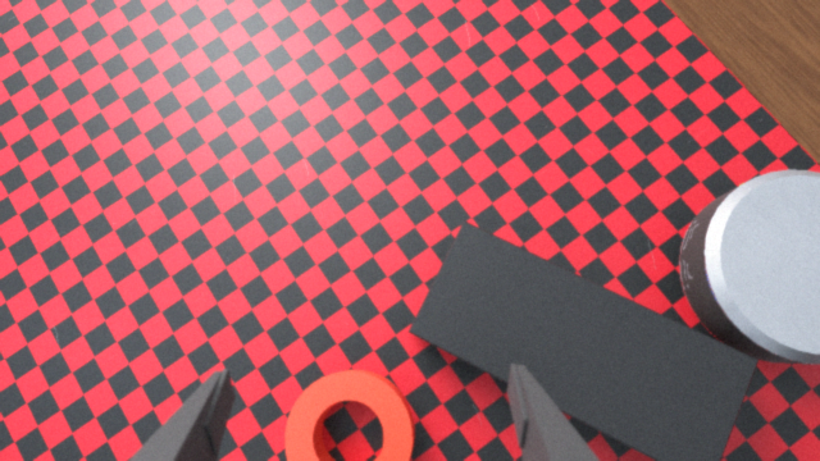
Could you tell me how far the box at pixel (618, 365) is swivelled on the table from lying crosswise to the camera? 27 deg.
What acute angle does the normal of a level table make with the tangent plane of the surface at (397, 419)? 90 deg.
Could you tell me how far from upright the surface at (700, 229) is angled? 0 deg.
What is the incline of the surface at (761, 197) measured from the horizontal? 0 deg.
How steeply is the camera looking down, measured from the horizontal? 77 deg.
